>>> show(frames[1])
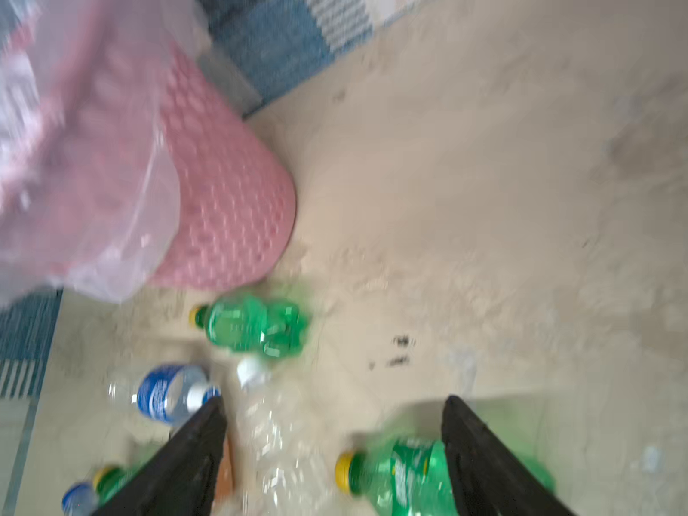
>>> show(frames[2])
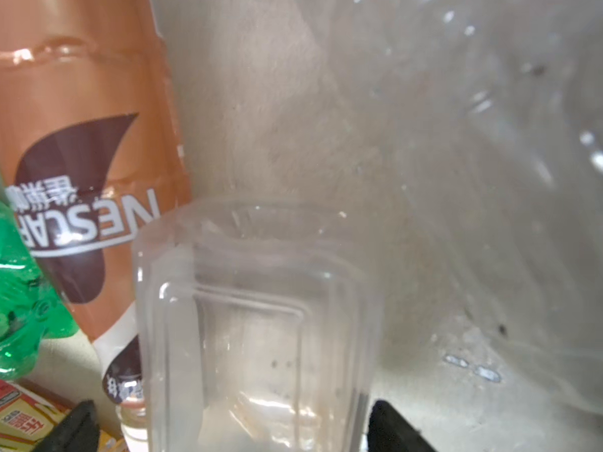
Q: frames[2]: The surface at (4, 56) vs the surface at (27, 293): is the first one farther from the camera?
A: No.
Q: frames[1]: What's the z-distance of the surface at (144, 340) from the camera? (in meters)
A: 0.457 metres.
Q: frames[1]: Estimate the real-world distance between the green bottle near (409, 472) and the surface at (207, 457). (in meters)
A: 0.175 metres.
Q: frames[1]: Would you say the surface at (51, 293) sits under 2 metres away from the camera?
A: Yes.
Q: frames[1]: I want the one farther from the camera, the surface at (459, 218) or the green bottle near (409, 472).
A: The surface at (459, 218).
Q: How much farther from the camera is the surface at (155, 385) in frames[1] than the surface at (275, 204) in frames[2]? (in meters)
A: 0.199 metres.
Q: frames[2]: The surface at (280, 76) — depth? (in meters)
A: 0.122 metres.
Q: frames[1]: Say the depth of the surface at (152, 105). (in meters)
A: 0.203 metres.
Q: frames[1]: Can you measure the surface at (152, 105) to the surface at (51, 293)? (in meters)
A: 0.750 metres.
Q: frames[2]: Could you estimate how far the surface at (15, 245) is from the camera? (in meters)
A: 0.113 metres.
